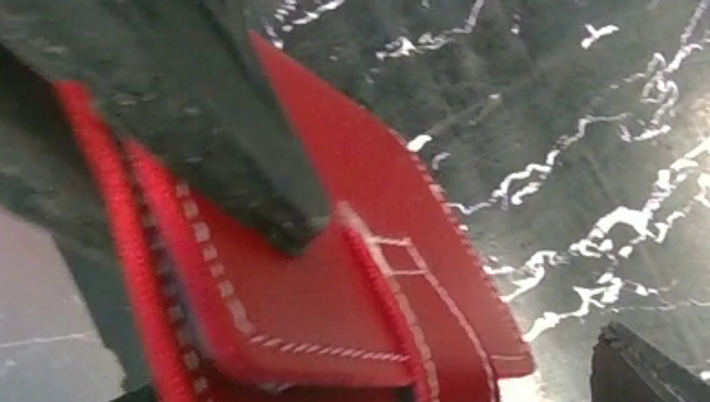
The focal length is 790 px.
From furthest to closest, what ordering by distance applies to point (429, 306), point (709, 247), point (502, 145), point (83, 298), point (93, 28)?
1. point (83, 298)
2. point (502, 145)
3. point (709, 247)
4. point (429, 306)
5. point (93, 28)

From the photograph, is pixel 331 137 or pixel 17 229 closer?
pixel 331 137

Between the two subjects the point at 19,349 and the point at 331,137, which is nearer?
the point at 331,137

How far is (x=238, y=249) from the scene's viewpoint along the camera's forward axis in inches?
3.71

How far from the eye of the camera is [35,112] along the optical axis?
93 millimetres

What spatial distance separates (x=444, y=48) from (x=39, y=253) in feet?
0.773

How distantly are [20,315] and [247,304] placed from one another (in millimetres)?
381

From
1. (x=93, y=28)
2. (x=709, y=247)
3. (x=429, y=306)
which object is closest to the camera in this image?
(x=93, y=28)

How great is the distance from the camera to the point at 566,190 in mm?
342

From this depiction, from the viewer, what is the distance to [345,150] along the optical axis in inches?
5.76

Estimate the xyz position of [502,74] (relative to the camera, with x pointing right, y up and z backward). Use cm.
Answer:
(6.7, 5.7, -35.3)

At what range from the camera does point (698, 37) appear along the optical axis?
1.068ft

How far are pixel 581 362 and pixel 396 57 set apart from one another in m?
0.161

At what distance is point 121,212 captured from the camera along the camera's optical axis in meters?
0.092

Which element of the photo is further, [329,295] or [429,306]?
[429,306]

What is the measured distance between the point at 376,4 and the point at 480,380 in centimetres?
27.2

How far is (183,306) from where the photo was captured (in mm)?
88

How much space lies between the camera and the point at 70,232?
0.098 m

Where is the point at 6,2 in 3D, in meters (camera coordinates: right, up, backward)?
(-0.031, 0.018, -0.075)

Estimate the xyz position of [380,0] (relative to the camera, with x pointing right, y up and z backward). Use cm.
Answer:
(1.3, 9.3, -37.3)

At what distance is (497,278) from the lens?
350 millimetres

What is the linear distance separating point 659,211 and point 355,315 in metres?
0.256

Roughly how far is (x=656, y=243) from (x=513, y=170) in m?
0.070
